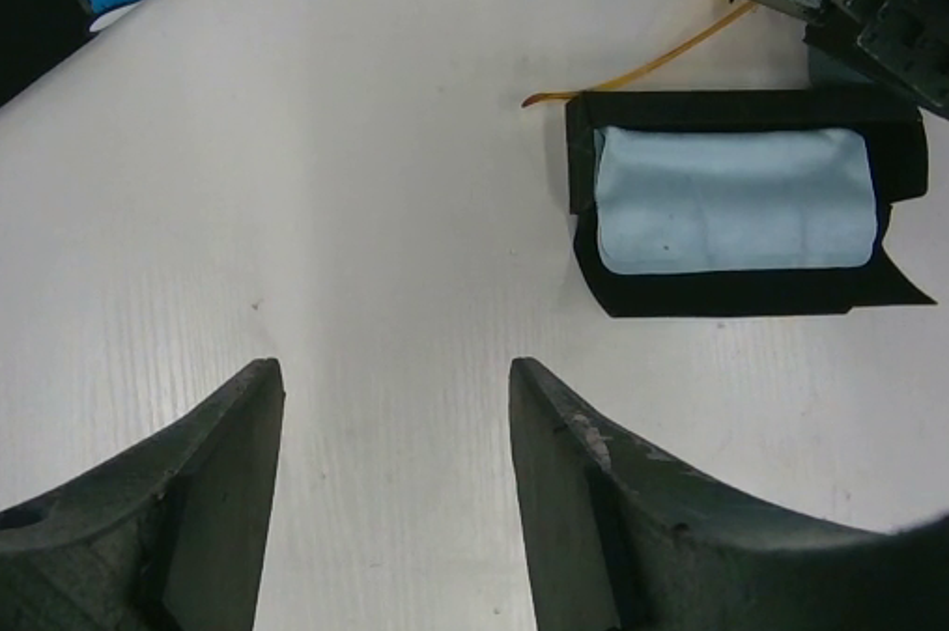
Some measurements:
the light blue cloth camera distance:
33.7 cm.
width of the light blue cloth:
6.5 cm.
